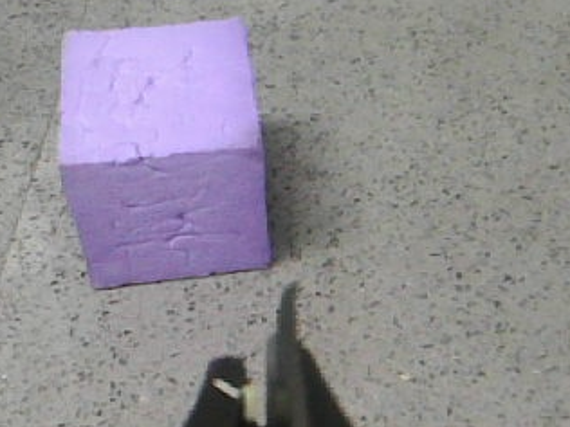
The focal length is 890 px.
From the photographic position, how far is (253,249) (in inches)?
11.20

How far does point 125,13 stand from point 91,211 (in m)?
0.153

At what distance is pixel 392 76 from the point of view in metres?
0.353

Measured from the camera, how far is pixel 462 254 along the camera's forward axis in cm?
29.6

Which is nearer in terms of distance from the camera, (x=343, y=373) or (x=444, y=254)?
(x=343, y=373)

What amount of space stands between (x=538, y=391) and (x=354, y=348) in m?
0.054

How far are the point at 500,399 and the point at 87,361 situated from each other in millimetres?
123

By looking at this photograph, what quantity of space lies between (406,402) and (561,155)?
0.117 metres

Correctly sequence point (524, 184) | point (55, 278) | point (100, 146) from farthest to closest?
point (524, 184) > point (55, 278) > point (100, 146)

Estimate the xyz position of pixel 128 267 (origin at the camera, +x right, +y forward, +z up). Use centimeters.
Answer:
(-5.0, 28.1, -1.7)

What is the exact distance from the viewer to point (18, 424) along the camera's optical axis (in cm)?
25.9

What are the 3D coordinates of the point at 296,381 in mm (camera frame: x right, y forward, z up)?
(1, 103, -19)

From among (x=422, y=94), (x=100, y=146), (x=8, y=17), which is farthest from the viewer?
(x=8, y=17)

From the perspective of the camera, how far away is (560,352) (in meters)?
0.272

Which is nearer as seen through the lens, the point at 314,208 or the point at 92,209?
the point at 92,209

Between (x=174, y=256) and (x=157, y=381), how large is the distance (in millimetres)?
39

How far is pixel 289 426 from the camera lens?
94mm

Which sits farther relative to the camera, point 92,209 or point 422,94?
point 422,94

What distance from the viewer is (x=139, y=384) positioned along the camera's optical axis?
267 mm

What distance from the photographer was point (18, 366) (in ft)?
0.891

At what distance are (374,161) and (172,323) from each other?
97 mm

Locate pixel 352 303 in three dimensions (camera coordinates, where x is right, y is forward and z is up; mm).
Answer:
(21, 284, -28)

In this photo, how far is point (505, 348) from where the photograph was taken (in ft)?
0.893
